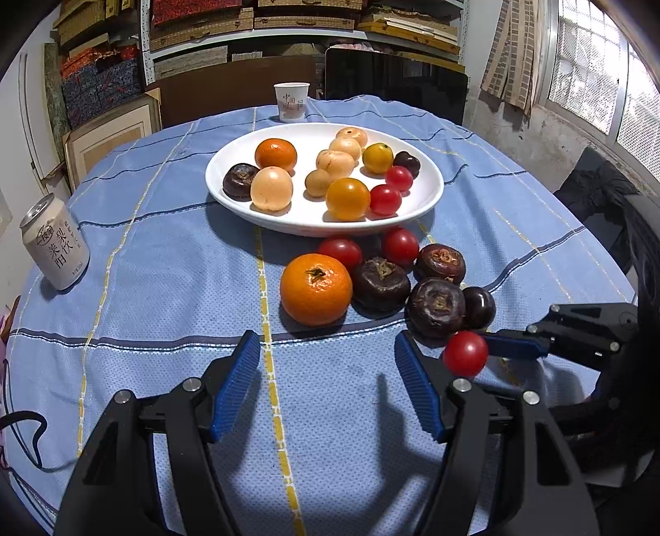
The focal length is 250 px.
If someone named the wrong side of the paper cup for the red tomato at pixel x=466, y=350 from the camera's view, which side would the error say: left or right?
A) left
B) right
A) left
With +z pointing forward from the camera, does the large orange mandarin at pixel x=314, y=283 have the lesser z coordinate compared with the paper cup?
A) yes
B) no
A) yes
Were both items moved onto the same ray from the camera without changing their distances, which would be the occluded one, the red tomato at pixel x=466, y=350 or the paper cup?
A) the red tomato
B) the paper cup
B) the paper cup
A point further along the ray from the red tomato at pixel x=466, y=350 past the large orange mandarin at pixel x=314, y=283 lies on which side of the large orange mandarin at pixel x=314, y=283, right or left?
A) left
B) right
A) left
